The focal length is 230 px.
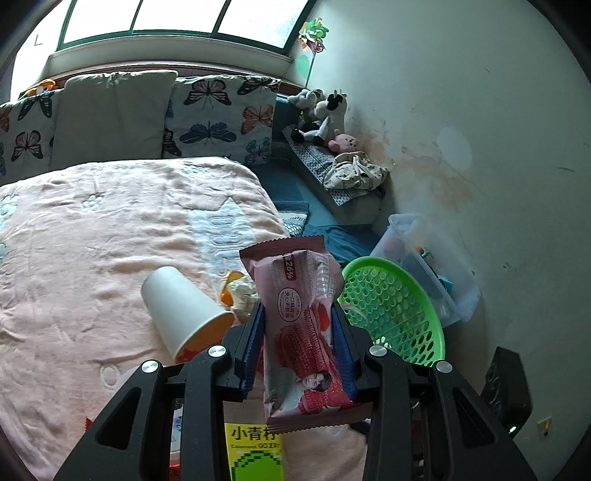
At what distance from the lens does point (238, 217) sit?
372 mm

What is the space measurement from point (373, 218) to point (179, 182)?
944 mm

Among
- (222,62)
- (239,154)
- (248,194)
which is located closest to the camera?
(248,194)

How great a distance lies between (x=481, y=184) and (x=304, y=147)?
0.91 m

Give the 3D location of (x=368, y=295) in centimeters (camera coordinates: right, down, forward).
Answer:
(16.3, 9.7, 48.2)

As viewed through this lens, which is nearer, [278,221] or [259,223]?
[259,223]

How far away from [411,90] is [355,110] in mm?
373

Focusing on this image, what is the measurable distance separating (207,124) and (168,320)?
0.98m

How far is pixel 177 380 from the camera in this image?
0.07m

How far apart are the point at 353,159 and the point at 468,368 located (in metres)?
1.13

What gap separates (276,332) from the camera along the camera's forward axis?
12.0cm

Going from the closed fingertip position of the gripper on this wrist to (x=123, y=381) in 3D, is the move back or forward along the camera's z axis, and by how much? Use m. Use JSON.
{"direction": "forward", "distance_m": 0.020}

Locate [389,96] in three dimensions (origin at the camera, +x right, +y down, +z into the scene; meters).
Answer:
(0.485, -0.798, 0.896)

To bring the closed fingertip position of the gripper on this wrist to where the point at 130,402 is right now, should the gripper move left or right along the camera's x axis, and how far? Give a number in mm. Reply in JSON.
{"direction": "left", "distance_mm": 56}

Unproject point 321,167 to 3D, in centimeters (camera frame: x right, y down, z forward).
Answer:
(13.2, -41.4, 106.5)

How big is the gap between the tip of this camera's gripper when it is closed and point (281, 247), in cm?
4.3

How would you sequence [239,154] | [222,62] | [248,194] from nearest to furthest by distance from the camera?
1. [248,194]
2. [239,154]
3. [222,62]

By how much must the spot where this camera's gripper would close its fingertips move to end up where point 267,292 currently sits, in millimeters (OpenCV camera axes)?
(-16, -12, -1)

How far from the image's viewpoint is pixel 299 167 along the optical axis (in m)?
1.21

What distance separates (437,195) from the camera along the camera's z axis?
32.52 inches

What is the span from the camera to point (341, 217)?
3.338 ft

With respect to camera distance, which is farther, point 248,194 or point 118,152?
point 118,152

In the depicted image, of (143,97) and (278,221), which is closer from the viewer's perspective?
(278,221)

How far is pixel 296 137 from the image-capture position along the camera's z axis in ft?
3.82

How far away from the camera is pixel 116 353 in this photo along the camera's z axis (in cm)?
16.4

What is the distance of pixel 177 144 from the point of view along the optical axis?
0.85m

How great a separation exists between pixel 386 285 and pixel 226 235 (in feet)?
1.10
